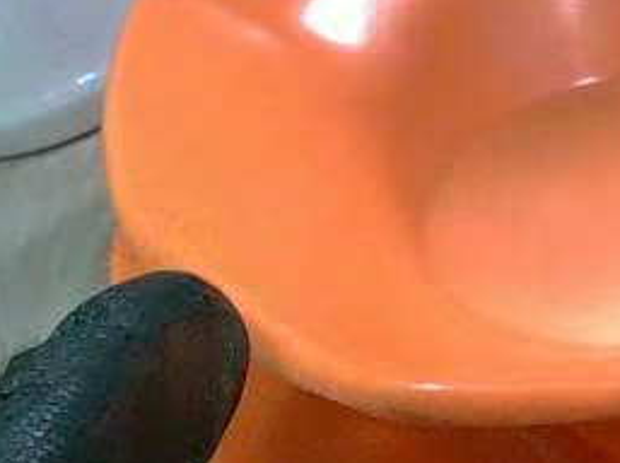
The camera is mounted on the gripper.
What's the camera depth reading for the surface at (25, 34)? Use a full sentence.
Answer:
The camera sees the surface at (25, 34) at a depth of 29.7 cm.
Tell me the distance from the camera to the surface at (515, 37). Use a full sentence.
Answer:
The distance from the camera to the surface at (515, 37) is 23.7 cm.
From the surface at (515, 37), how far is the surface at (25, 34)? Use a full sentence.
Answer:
In the real scene, the surface at (515, 37) and the surface at (25, 34) are separated by 14.4 cm, point to point.
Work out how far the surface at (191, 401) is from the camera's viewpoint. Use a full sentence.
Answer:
The z-distance from the camera to the surface at (191, 401) is 9.0 cm.
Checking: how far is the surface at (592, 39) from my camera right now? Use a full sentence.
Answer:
The depth at the surface at (592, 39) is 23.1 cm.
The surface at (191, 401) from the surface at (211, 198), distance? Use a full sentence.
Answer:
The distance of the surface at (191, 401) from the surface at (211, 198) is about 8.5 cm.
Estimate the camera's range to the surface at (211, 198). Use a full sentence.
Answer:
In camera coordinates, the surface at (211, 198) has a depth of 17.3 cm.
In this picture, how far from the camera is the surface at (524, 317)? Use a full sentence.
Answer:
The camera sees the surface at (524, 317) at a depth of 18.7 cm.
